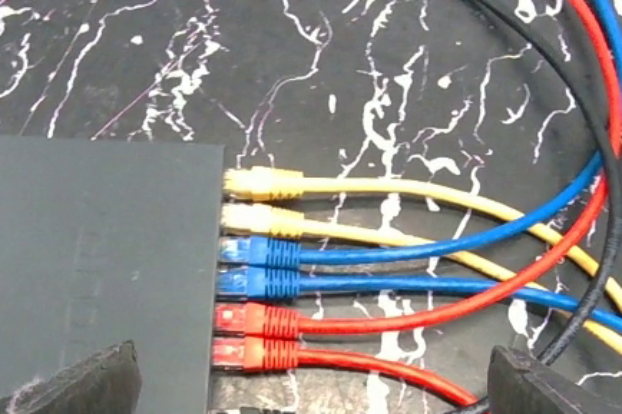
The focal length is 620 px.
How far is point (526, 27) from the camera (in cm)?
31.5
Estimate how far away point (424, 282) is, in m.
0.272
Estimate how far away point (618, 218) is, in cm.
26.9
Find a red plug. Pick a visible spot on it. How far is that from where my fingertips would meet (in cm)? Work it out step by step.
Where the fingertips would meet: pixel (309, 361), depth ≈ 14.9 cm
Red plug: pixel (250, 353), depth ≈ 24.9 cm
Ahead = object depth − fingertip depth = 24.9 − 14.9 = 10.0 cm
Right of the fingertips ≈ -2.9 cm
Down from the fingertips ≈ 0.9 cm
Distance = √(ahead² + right² + down²) = √(10.0² + (-2.9)² + 0.9²) = 10.5 cm
